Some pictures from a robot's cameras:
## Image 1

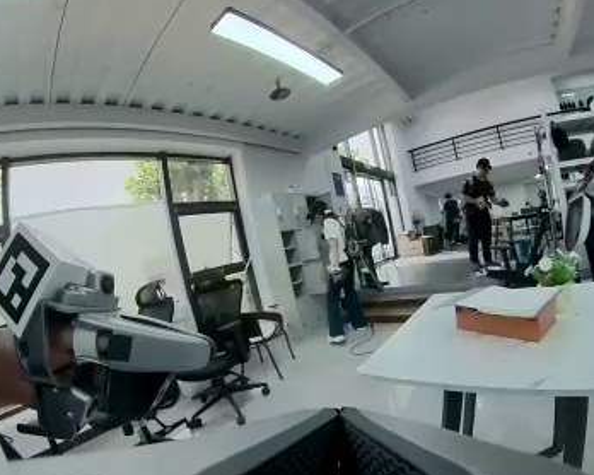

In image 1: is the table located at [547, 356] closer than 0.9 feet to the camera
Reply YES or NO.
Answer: NO
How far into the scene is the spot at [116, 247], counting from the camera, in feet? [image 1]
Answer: 9 feet or so.
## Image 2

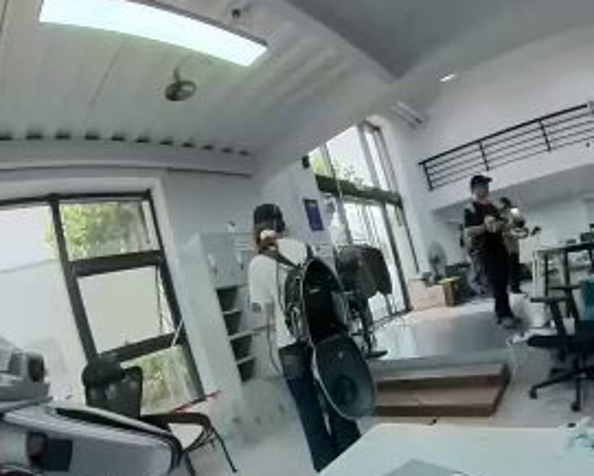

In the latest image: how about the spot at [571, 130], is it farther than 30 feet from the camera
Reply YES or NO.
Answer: NO
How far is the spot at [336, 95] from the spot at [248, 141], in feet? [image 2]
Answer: Around 4 feet, point to point.
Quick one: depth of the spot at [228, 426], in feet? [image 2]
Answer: Looks like 9 feet.
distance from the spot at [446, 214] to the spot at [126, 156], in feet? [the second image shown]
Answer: Just about 18 feet.
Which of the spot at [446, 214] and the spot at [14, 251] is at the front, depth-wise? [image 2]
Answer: The spot at [14, 251], it seems.
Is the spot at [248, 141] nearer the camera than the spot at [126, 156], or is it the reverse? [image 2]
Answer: That would be the spot at [126, 156].
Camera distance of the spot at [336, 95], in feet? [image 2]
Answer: 11 feet or so.
